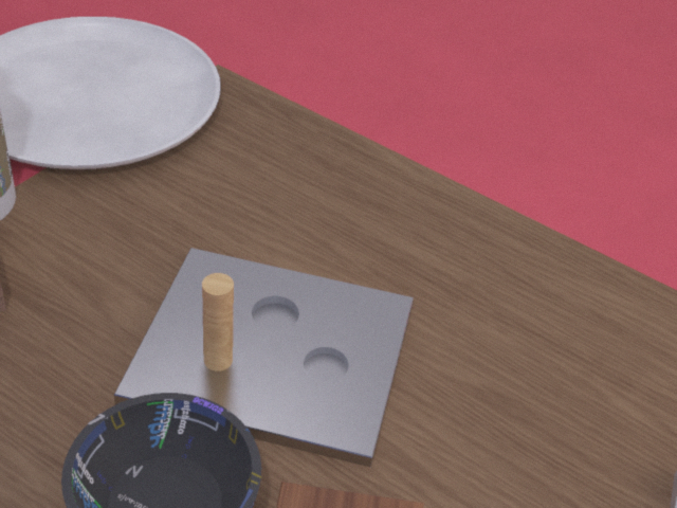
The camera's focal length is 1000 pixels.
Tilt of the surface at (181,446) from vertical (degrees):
38 deg
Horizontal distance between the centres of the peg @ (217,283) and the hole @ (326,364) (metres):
0.056 m
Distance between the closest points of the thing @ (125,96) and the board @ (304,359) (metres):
0.083 m
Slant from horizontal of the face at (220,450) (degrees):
58 deg
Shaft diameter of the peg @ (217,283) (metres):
0.015 m
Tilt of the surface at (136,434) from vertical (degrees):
30 deg
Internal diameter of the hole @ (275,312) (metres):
0.026 m
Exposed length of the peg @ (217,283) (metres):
0.055 m
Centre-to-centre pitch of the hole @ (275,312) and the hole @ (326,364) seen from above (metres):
0.044 m
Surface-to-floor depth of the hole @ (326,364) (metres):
0.005 m
